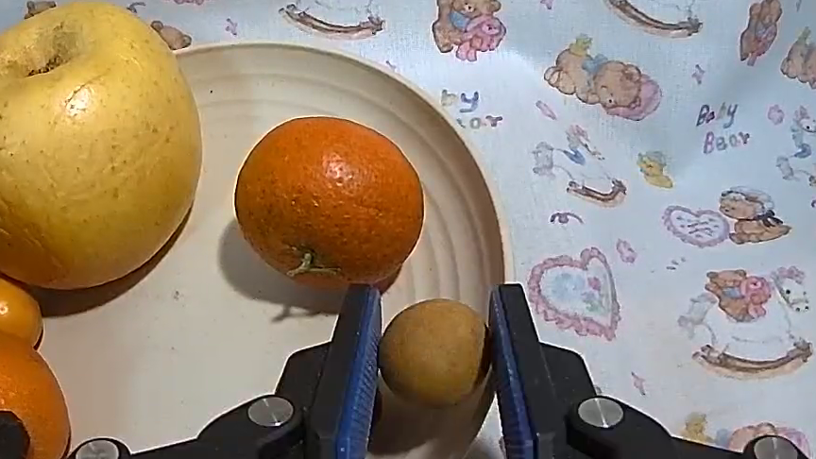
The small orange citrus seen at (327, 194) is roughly 5 centimeters across.
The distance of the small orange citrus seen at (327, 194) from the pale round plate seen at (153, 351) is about 8 centimeters.
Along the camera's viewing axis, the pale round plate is 15 centimeters out.
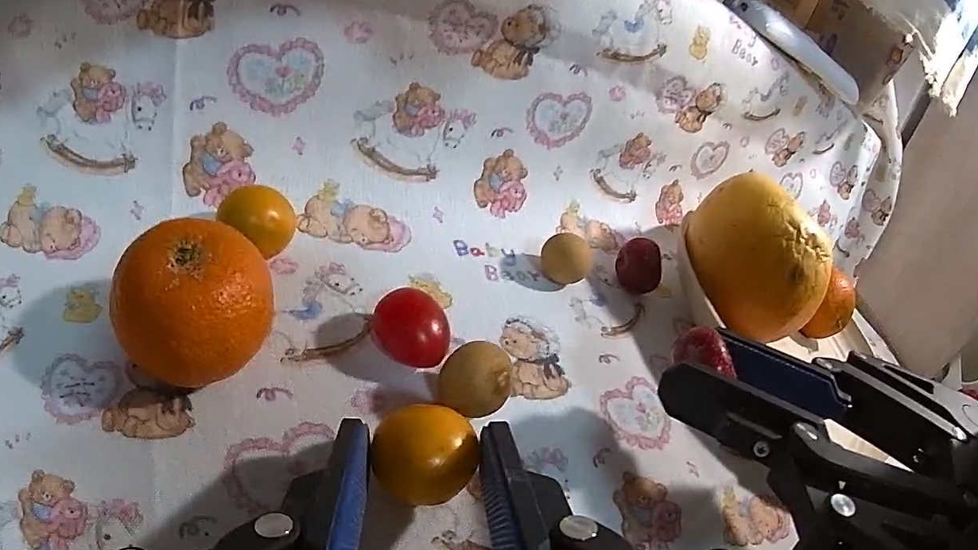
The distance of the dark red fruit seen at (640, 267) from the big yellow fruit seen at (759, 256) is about 6 centimeters.
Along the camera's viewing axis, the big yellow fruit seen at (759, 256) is 18 centimeters out.
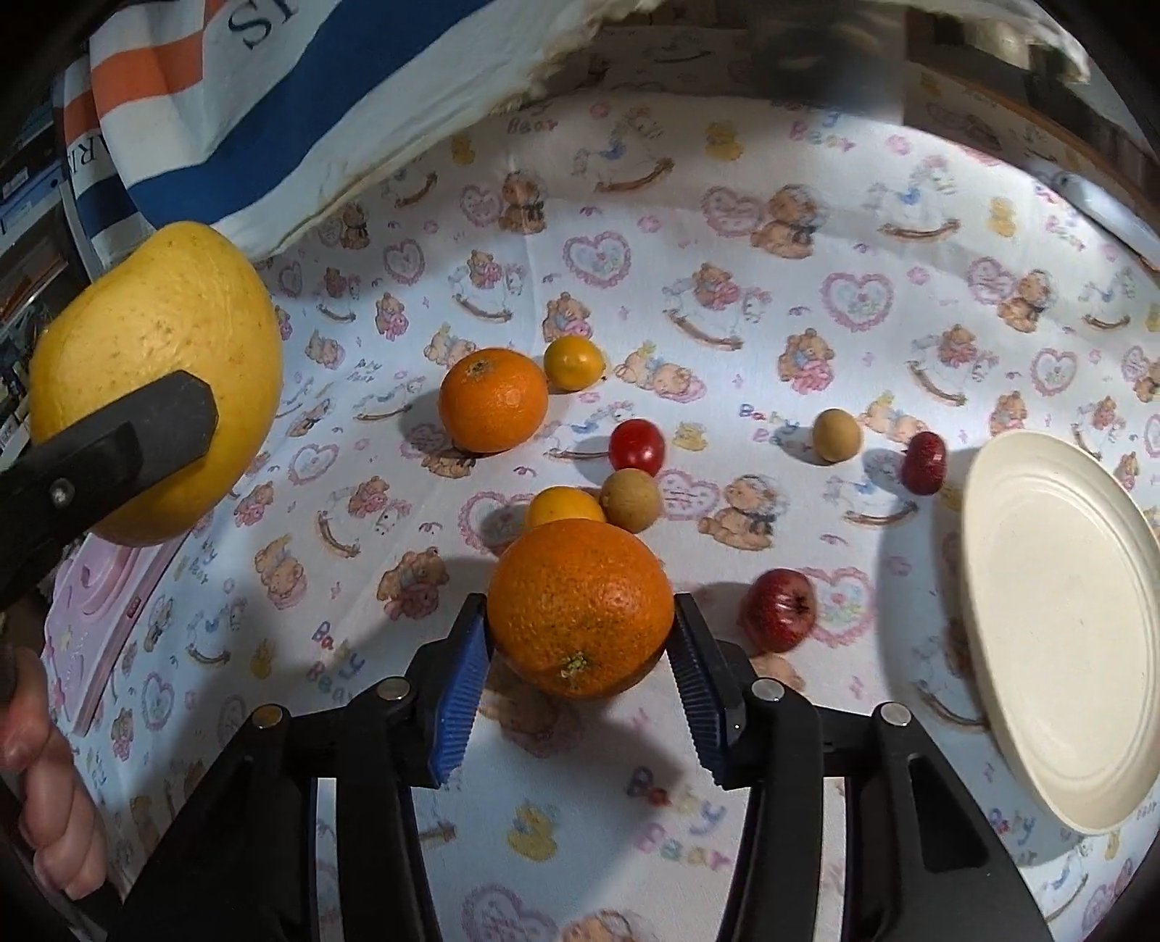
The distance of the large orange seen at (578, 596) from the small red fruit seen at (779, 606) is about 7 centimeters.
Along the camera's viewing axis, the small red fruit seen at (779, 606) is 12 centimeters out.
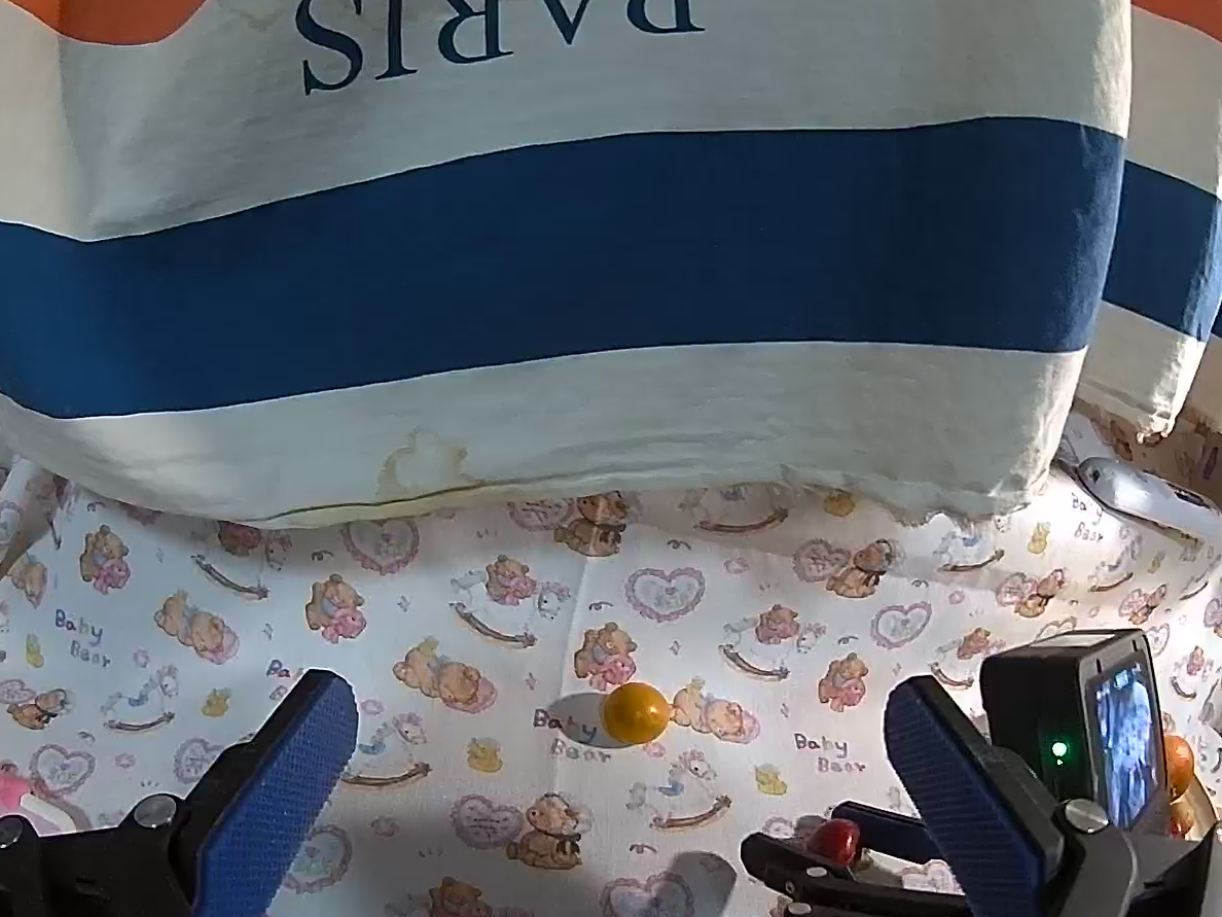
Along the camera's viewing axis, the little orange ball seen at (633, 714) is 27 centimeters out.
